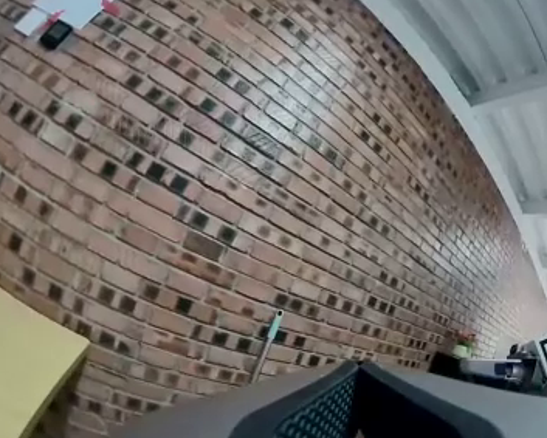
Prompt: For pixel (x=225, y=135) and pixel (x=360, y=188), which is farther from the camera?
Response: pixel (x=360, y=188)

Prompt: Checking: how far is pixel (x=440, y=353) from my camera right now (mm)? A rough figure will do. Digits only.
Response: 963

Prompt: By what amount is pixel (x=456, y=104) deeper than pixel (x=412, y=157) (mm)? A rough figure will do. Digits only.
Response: 165

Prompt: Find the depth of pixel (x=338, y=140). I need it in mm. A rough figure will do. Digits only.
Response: 858

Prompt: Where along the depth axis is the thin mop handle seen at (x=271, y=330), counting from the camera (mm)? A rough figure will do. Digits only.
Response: 720

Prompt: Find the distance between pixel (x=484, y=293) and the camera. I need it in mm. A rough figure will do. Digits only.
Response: 1213

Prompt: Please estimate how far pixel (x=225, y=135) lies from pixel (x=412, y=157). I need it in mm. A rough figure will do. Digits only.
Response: 845

